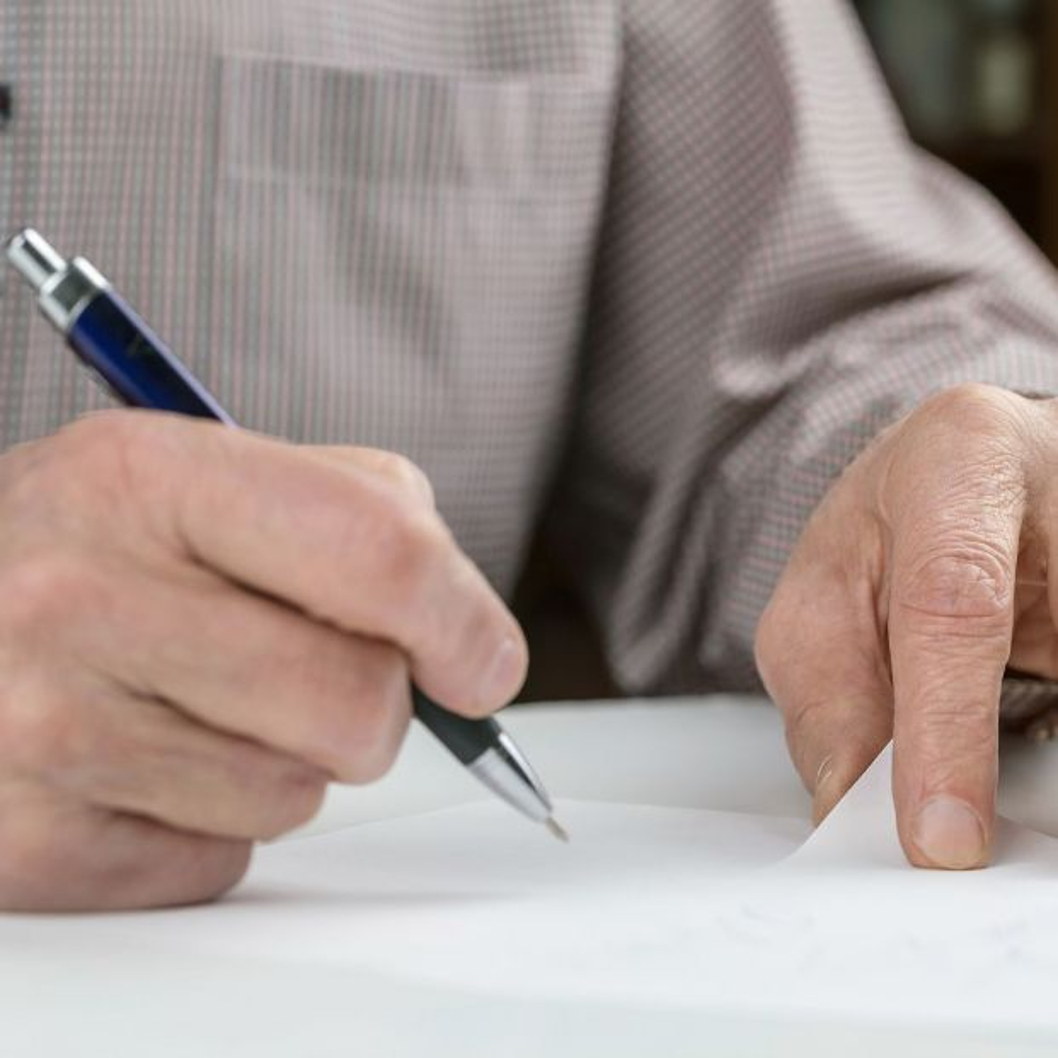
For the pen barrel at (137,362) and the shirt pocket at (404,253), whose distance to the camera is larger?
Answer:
shirt pocket
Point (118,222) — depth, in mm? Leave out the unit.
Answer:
683
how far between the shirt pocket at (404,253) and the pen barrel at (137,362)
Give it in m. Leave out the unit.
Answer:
0.292
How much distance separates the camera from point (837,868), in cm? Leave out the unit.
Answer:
47.9
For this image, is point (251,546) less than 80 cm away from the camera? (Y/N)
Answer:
Y
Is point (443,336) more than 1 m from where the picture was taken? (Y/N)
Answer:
N
